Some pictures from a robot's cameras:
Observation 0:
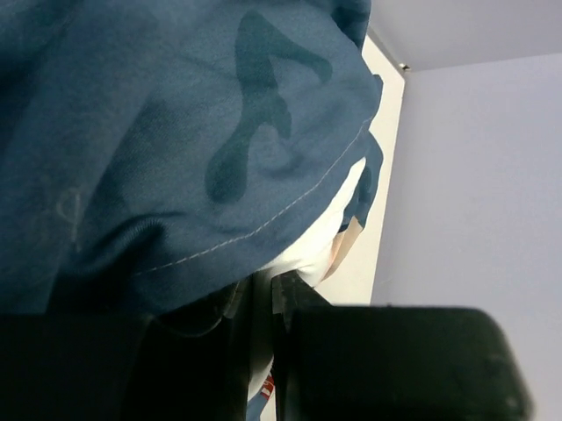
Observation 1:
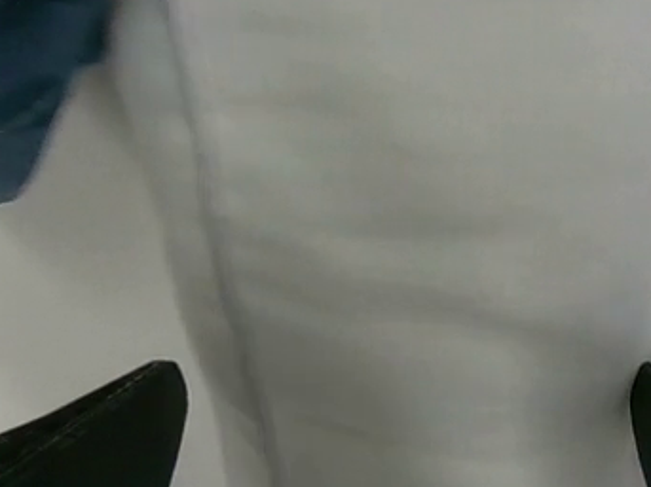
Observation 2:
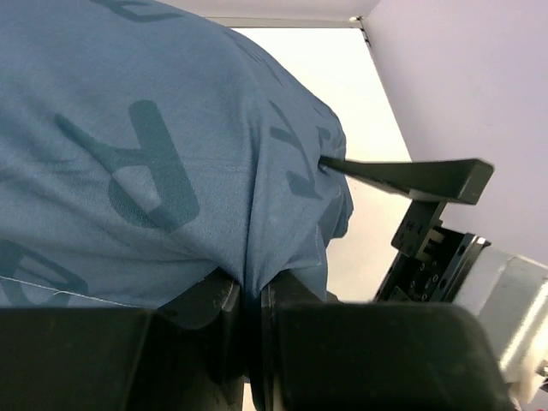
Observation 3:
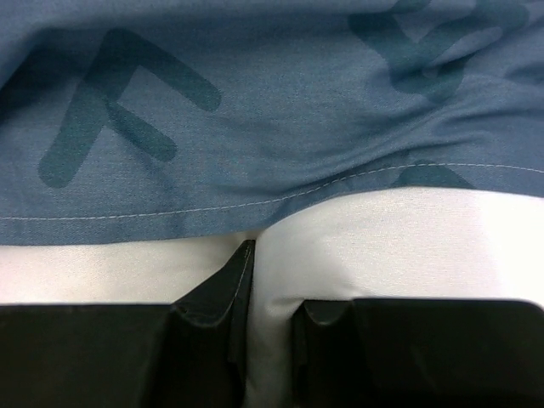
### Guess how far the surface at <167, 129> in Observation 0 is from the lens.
10.4 centimeters.

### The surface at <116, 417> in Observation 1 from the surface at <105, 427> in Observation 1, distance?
0.4 centimeters or so.

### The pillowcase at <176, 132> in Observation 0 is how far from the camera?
The depth is 10.6 centimeters.

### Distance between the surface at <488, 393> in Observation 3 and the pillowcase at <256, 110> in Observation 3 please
Roughly 11.1 centimeters.

